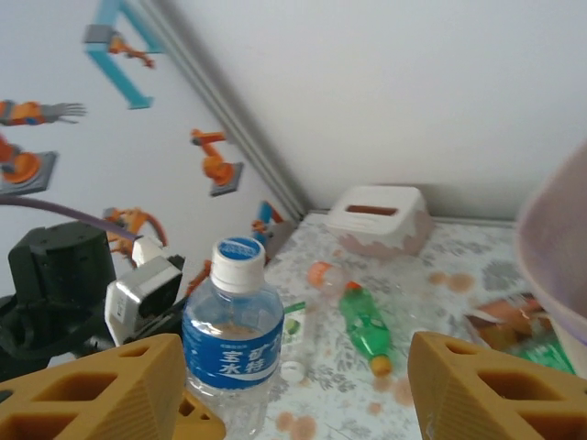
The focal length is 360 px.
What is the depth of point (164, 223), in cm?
84.1
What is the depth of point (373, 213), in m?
0.72
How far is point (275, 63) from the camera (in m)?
0.75
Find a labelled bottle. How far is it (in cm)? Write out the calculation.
Pixel: (368, 330)
Opposite edges: (350, 337), (383, 321)
Size in pixels = √((383 - 350)² + (337 - 321)²) = 37 px
Physical size ≈ 5.7 cm
Distance = focal length × physical size / size in pixels = 360 × 5.7 / 37 = 55.5 cm
